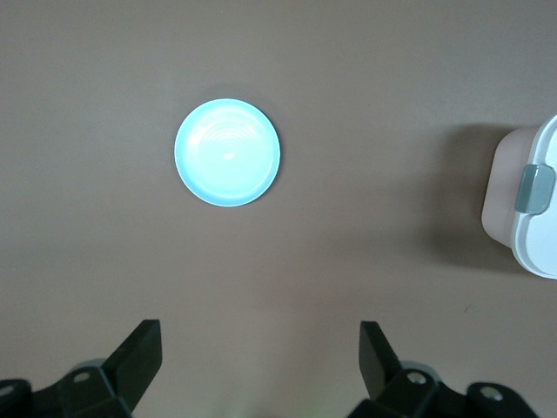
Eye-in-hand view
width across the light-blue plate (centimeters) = 18.3
